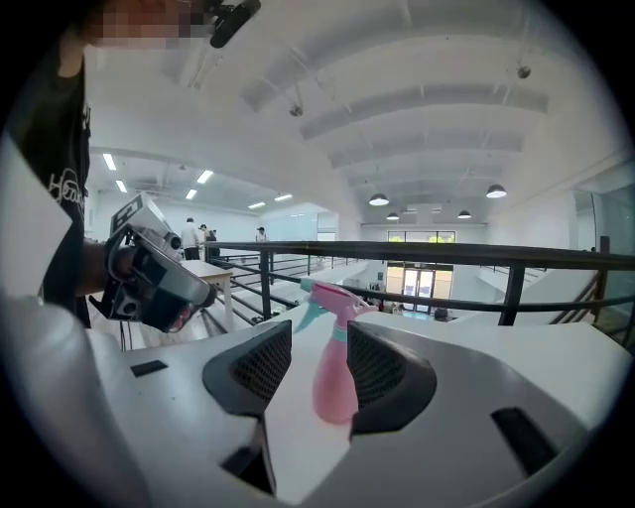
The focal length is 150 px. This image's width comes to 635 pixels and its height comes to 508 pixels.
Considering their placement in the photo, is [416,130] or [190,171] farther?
[190,171]

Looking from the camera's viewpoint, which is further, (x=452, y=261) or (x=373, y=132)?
(x=373, y=132)

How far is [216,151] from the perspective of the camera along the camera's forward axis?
1931 mm

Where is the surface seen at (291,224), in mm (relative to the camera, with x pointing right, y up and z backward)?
(-1152, 1159, -6258)

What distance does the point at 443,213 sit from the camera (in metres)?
5.10

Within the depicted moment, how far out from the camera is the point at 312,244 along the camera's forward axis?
827 millimetres

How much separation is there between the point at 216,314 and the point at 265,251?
1372 mm

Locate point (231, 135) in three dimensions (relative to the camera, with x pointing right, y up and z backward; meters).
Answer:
(-1.529, 2.061, -2.029)

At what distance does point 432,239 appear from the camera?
19.207 feet

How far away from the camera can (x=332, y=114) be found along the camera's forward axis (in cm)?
252.1

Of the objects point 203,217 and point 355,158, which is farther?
point 203,217

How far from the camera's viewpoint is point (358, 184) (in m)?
5.34

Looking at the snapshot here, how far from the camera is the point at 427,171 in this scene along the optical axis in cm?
386.9

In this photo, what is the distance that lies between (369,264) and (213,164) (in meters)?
7.14

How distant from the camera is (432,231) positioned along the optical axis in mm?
5723

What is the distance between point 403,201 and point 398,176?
5.485 ft

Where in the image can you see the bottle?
[333,382]

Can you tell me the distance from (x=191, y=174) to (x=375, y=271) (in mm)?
8691
